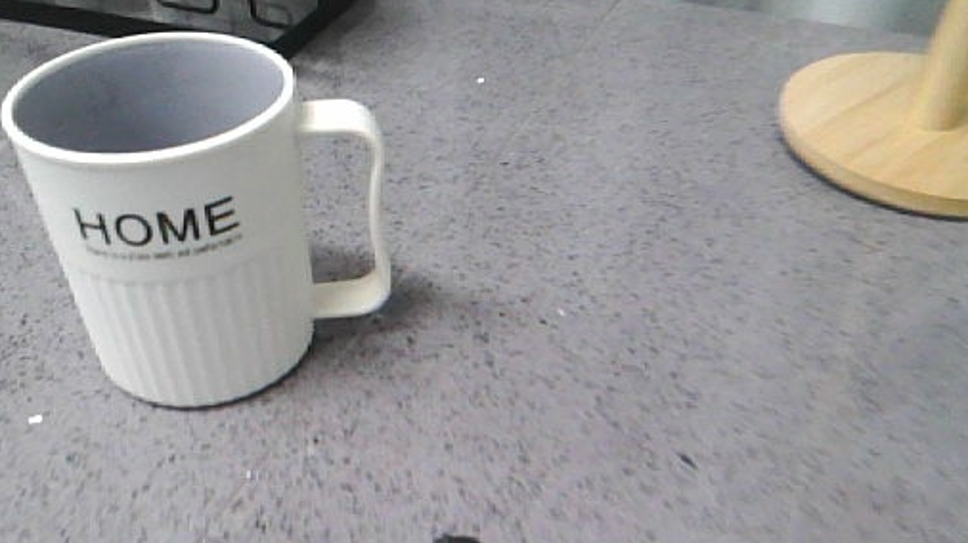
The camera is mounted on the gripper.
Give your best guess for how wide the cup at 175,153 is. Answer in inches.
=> 3.9 inches.
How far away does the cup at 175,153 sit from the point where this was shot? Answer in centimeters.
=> 23.9 centimeters.
